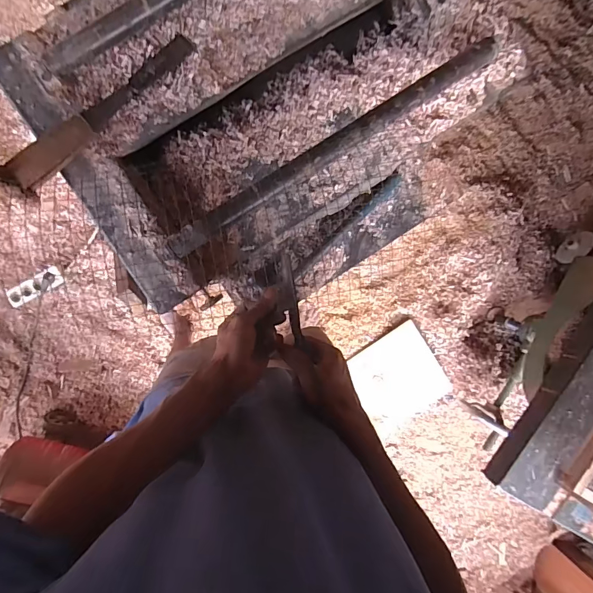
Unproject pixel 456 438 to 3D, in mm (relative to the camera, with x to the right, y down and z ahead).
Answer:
(594, 527, 1490)

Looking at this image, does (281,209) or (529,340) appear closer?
(281,209)

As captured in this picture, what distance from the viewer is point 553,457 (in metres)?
0.753

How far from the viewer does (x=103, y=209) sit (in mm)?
514

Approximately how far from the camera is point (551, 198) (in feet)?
4.648

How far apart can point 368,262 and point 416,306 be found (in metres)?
0.223

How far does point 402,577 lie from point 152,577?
15.9 centimetres

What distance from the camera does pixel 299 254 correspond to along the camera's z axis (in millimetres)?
731

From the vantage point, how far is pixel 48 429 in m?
1.194

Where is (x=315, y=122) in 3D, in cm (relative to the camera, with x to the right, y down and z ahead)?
(2.8, -26.9, 60.3)

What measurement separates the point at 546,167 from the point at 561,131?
126 mm

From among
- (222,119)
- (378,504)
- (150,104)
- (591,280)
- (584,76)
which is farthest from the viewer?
(584,76)

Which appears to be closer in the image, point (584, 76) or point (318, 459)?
point (318, 459)

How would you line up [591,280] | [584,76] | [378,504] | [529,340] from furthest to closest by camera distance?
[584,76] > [529,340] > [591,280] > [378,504]

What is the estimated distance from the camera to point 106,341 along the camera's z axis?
1262 millimetres

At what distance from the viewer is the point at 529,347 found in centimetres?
120.9

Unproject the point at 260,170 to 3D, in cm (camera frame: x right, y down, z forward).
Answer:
(-5.6, -19.5, 59.9)

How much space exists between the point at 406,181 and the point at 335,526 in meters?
0.625

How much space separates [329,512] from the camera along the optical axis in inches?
11.81

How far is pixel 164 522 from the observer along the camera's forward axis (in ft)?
0.876

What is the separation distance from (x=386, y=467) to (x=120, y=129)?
534mm

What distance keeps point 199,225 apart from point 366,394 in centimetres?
102.5

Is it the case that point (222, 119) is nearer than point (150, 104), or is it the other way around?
point (150, 104)
